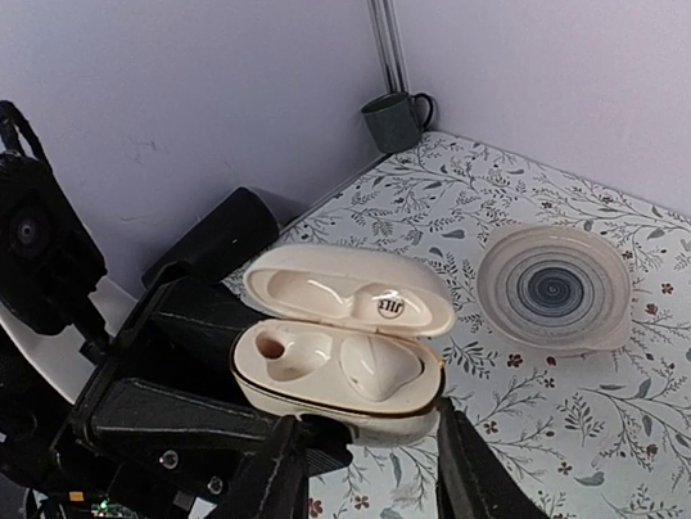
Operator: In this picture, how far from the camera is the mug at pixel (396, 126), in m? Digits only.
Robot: 0.760
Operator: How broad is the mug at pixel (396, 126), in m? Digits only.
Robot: 0.125
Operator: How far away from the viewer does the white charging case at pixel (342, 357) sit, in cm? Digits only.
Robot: 9.6
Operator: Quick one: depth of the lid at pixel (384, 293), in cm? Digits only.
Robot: 10.5
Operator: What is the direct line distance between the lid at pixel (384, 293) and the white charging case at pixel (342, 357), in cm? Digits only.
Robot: 1.9
